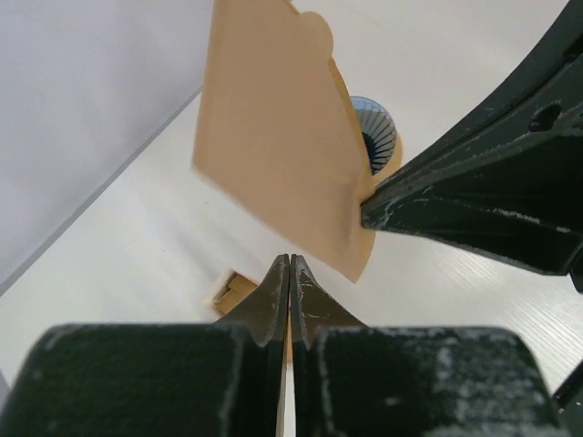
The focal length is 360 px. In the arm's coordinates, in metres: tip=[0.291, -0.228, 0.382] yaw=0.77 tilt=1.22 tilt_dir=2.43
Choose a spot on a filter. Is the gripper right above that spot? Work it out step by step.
Filter: pixel (375, 122)
Spot straight below the gripper: (357, 319)
Offset right in the image ≈ 0.046 m
Offset up in the image ≈ 0.205 m
Image right, in the arm's axes = (cos(yaw), sin(yaw)) = (cos(0.77), sin(0.77)) = (0.718, 0.696)
Image up, in the arm's axes = (-sin(yaw), cos(yaw)) = (-0.696, 0.718)
Move = offset right · image right + offset up · image up = 0.046 · (0.718, 0.696) + 0.205 · (-0.696, 0.718) = (-0.110, 0.179) m
Goal = tip + move = (0.291, -0.228) + (-0.110, 0.179) = (0.181, -0.049) m
Length of the move = √((-0.110)² + 0.179²) = 0.210 m
Lined up (within 0.02 m)? 0.210 ≥ 0.02, so no
